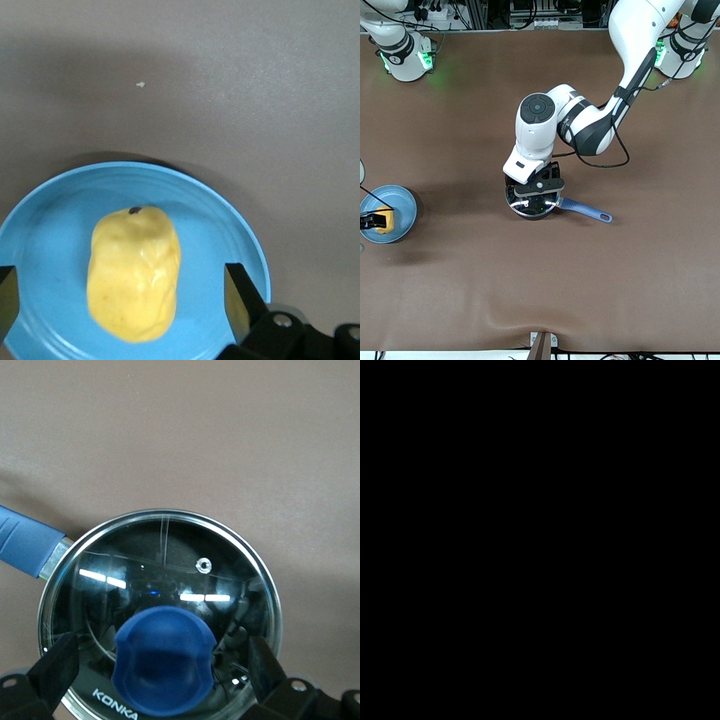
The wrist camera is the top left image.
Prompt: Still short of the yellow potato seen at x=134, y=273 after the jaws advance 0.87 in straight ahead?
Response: Yes

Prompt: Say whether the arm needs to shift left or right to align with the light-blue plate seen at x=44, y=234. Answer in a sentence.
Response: In this image, the light-blue plate seen at x=44, y=234 sits on the gripper's left.

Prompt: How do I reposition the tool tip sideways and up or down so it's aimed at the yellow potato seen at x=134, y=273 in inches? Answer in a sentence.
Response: The sideways and vertical offset from the gripper's axis to the yellow potato seen at x=134, y=273 is 0 in right and 1 in down.

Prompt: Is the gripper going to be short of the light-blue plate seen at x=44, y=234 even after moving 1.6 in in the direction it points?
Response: Yes

